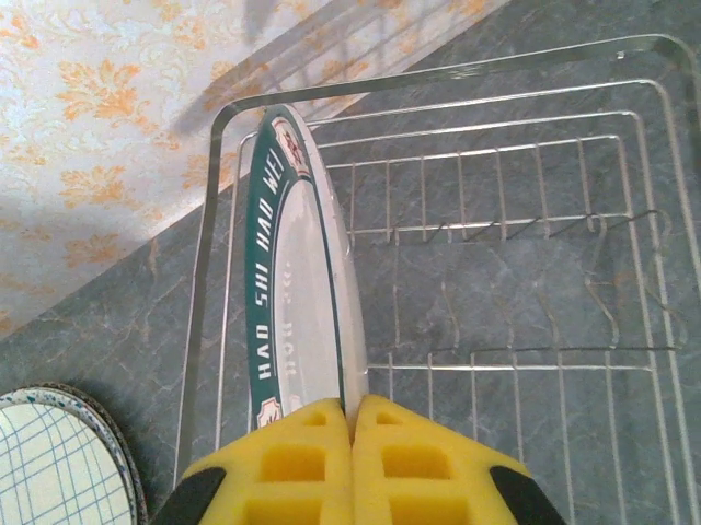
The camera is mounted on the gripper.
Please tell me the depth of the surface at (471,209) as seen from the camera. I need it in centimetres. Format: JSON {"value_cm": 36.2}
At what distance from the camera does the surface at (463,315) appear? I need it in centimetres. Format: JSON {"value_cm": 34.5}
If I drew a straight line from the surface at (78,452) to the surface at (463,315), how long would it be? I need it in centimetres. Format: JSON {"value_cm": 36.0}
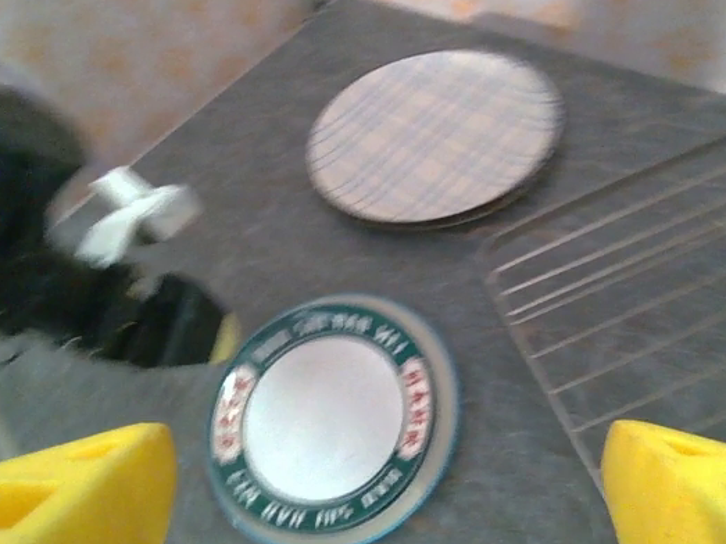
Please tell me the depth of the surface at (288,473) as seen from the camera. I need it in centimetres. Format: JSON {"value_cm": 41.9}
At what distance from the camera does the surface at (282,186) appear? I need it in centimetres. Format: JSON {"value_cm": 61.8}
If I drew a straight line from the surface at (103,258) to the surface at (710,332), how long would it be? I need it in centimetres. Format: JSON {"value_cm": 44.1}
